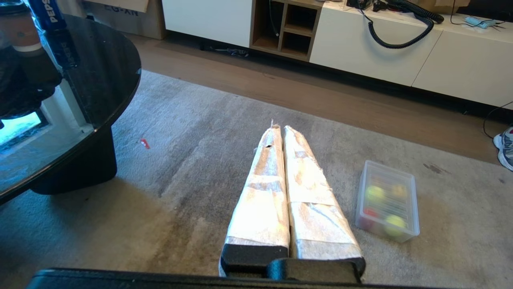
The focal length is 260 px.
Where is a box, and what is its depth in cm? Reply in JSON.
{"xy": [387, 213], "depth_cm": 84.8}
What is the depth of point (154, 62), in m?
1.548
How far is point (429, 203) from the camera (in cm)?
96.0
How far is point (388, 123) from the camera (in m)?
1.325
